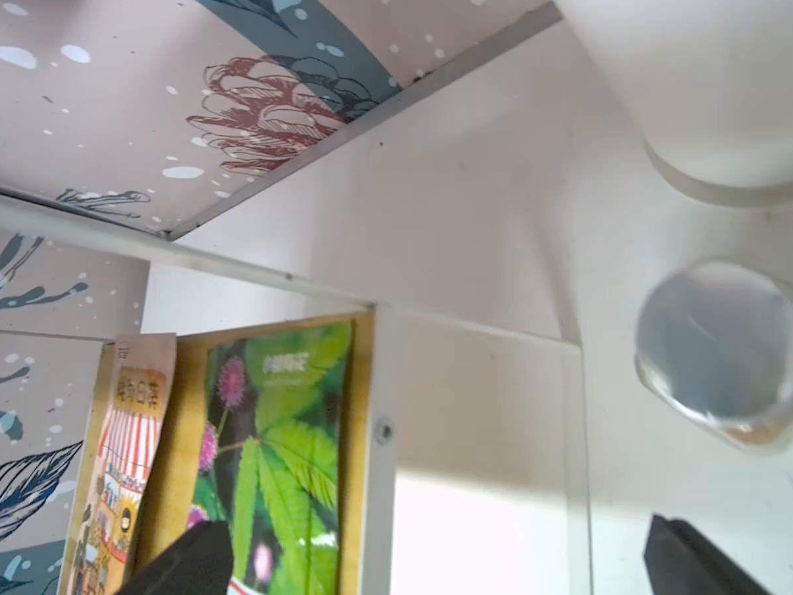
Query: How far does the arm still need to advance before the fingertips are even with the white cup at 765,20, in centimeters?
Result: 6cm
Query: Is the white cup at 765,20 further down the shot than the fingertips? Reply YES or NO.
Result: NO
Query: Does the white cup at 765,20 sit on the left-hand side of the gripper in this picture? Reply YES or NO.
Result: NO
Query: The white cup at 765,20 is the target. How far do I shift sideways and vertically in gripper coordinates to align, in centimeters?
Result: right 8cm and up 9cm
